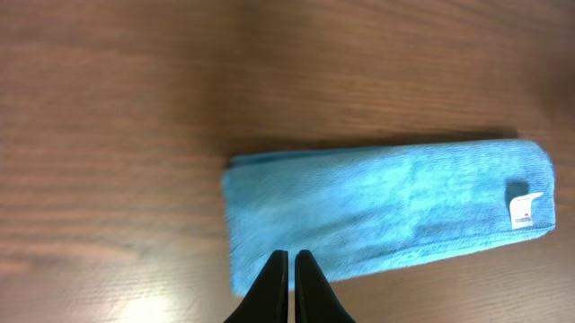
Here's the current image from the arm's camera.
- If this photo were rotated 180 degrees, would the small white tag @ (519, 205) end up right of centre?
- no
- If you read the photo like a line of Hebrew text, does the cloth @ (388, 207) come before or after the middle?
- before
